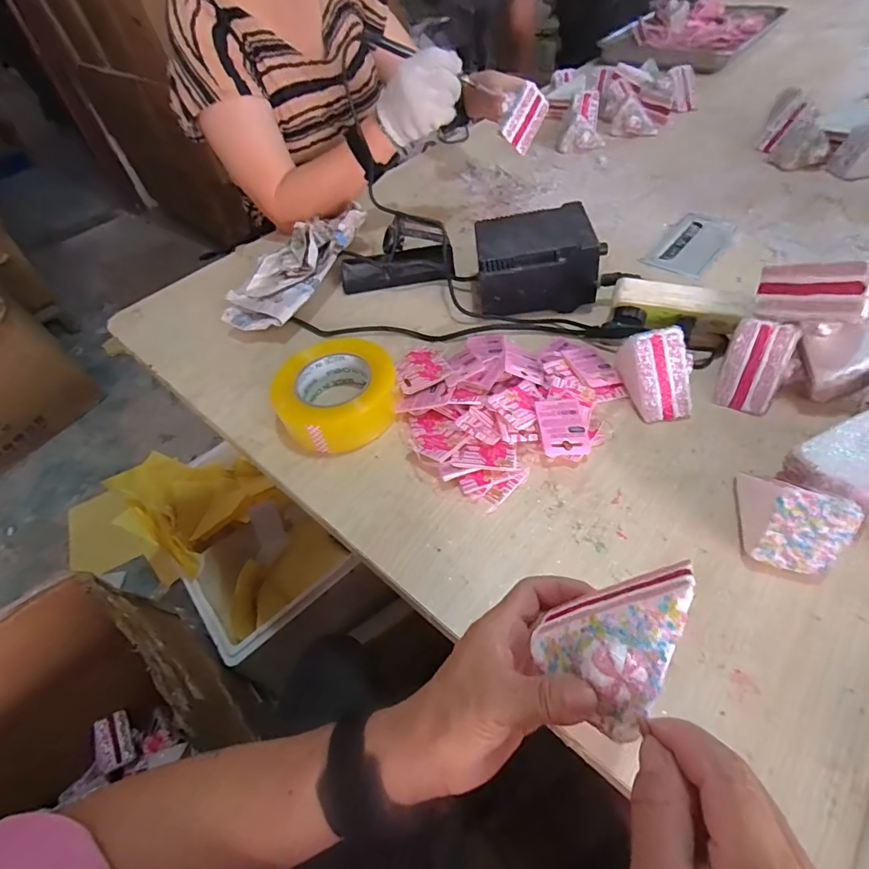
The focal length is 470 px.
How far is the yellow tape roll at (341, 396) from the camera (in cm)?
51.8
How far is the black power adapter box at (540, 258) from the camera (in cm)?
60.1
